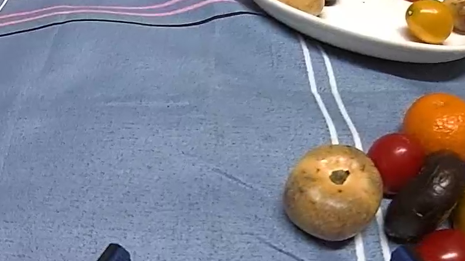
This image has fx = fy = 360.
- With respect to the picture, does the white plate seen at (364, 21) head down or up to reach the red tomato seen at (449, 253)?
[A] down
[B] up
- [A] down
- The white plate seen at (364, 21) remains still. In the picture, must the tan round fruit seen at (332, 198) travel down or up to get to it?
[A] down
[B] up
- [B] up
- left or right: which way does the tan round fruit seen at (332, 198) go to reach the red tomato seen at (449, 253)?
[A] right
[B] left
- [A] right
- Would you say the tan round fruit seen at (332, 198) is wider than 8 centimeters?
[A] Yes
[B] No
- [B] No
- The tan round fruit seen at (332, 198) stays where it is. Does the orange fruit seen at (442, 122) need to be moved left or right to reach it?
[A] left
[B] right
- [A] left
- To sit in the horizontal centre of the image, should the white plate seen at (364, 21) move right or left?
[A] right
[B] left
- [B] left
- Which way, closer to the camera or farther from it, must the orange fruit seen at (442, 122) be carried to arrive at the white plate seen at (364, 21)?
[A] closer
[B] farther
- [B] farther
